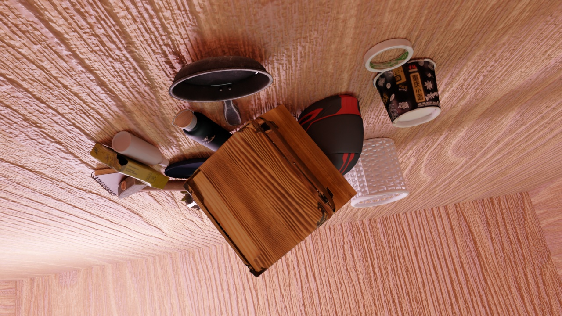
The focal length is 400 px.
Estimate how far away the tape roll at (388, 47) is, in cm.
79.9
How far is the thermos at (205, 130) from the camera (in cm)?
94.2
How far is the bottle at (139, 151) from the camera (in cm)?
101.6
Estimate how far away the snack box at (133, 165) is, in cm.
102.3
